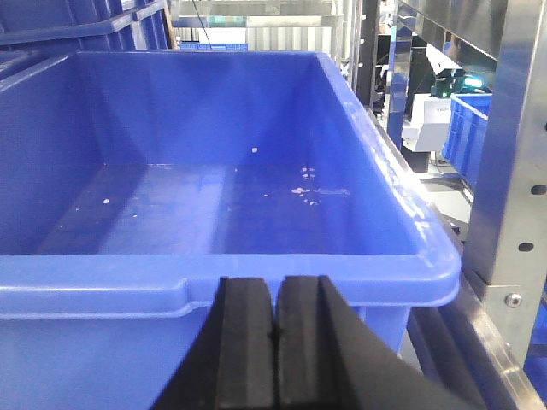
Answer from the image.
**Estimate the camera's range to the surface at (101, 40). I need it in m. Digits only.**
0.590

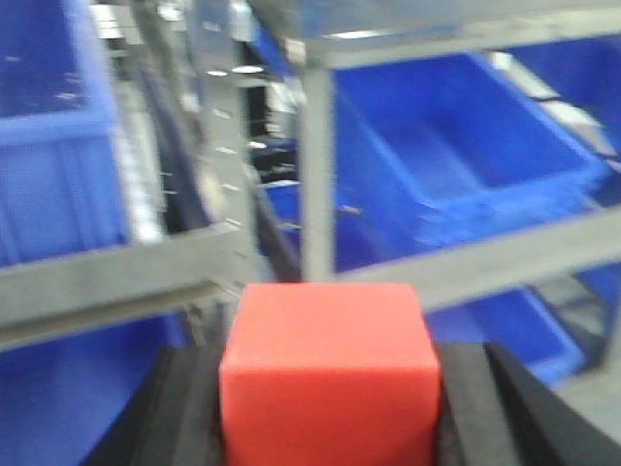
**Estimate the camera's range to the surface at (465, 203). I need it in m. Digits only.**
0.935

